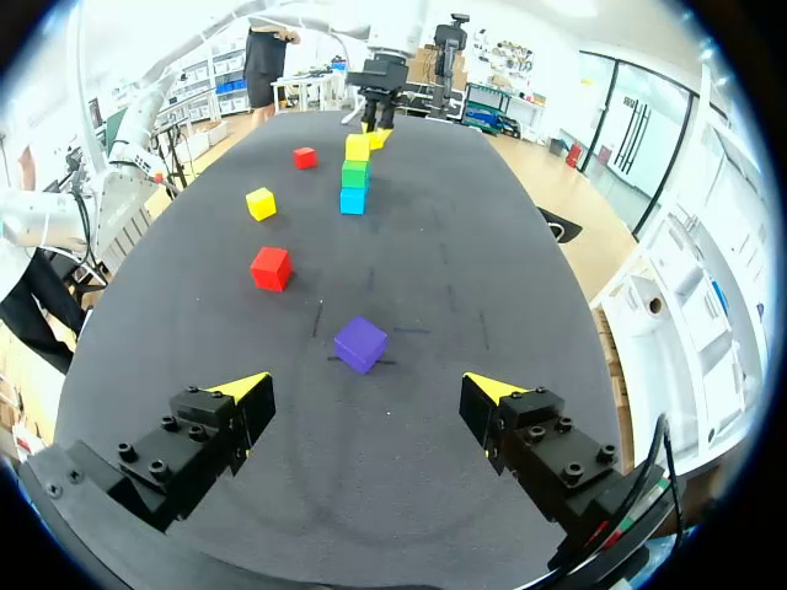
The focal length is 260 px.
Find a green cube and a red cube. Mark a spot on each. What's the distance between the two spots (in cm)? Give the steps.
Green cube: pixel (353, 171), depth ~ 30.1 cm
Red cube: pixel (272, 267), depth ~ 23.1 cm
Gap in the image plane ~ 14.3 cm
Depth gap = 30.1 - 23.1 = 7.0 cm
Total distance = sqrt(gap in the image plane**2 + depth gap**2) = sqrt(14.3**2 + 7.0**2) = 15.9 cm
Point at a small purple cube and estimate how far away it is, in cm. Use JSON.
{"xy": [359, 344], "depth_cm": 18.8}
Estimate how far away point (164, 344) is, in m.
0.20
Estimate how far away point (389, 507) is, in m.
0.14
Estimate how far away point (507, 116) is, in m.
3.11
